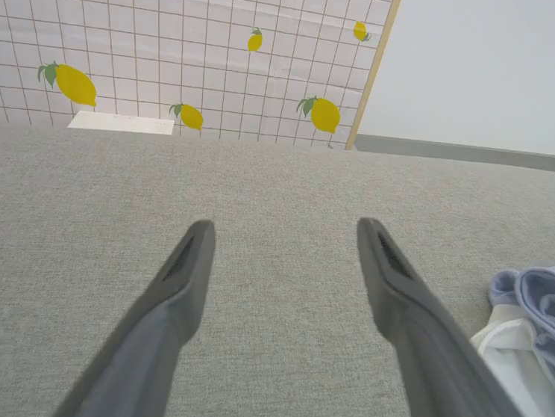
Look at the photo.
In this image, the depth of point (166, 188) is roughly 30.3cm.
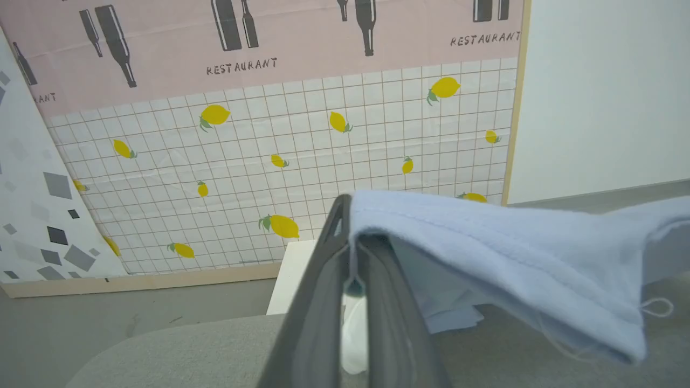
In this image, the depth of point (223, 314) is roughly 77.5cm.
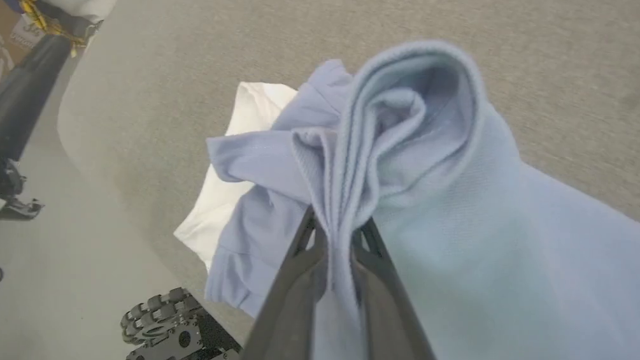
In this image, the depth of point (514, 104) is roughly 18.4cm.
